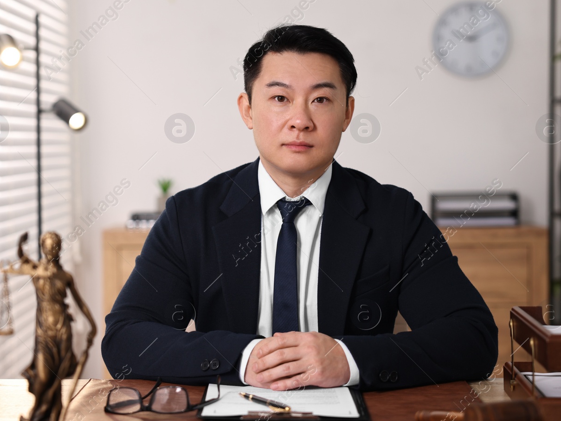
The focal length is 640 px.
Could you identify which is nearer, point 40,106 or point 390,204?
point 390,204

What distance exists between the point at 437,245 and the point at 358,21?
2.42 metres

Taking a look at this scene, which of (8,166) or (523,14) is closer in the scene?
(8,166)

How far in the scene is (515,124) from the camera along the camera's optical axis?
3.86 meters

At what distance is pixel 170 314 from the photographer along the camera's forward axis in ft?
5.48

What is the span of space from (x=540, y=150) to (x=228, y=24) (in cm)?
204

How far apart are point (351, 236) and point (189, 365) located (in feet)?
2.15

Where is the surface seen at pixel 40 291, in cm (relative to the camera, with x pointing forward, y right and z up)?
(88, -33, -11)

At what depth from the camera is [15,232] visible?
9.48 ft

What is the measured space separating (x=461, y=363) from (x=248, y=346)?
44 cm

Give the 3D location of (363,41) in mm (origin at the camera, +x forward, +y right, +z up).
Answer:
(3841, 498, 1012)

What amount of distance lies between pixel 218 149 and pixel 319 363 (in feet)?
9.12

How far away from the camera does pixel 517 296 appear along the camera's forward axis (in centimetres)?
349

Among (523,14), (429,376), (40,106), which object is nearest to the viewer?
(429,376)

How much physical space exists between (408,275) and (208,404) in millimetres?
810

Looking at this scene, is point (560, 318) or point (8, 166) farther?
point (560, 318)

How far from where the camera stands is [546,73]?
385 centimetres

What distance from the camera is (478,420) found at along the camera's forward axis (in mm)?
891

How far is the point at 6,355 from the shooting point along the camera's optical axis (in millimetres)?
2766

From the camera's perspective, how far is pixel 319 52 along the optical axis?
69.6 inches

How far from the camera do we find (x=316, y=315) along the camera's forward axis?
1.71 meters

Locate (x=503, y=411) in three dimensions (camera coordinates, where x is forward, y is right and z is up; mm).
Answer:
(891, 313, -282)

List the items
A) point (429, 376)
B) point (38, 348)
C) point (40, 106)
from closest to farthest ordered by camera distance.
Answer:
1. point (38, 348)
2. point (429, 376)
3. point (40, 106)
